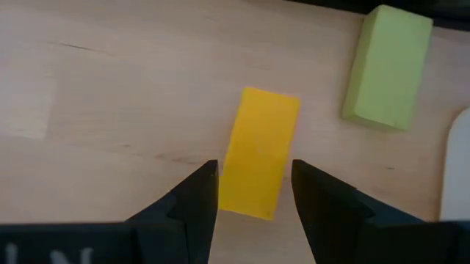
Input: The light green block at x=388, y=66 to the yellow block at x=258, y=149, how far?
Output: 83 millimetres
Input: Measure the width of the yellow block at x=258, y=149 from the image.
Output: 30 millimetres
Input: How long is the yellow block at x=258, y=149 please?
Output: 62 millimetres
